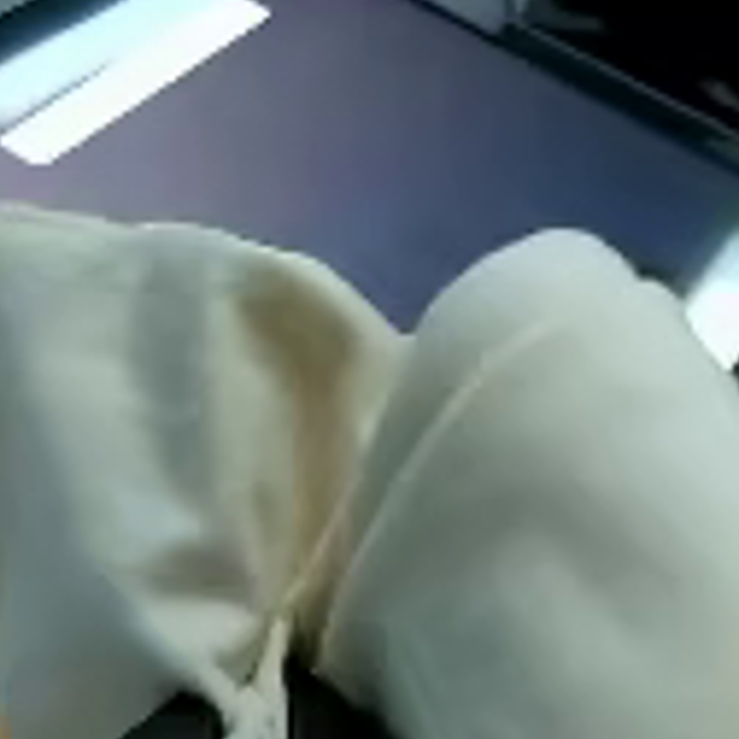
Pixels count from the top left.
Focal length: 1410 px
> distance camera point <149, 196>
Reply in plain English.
The estimated depth of point <149, 196> from the camera is 91.7 cm.
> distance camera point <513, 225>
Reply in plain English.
The estimated depth of point <513, 225> from the camera is 96.2 cm.
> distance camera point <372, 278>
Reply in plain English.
The estimated depth of point <372, 278> from the camera is 90.0 cm.
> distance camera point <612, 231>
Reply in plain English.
The estimated depth of point <612, 231> from the camera is 97.8 cm.
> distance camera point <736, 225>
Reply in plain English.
The estimated depth of point <736, 225> from the camera is 100.7 cm.
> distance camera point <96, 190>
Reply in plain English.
The estimated depth of point <96, 190> from the camera is 91.1 cm.
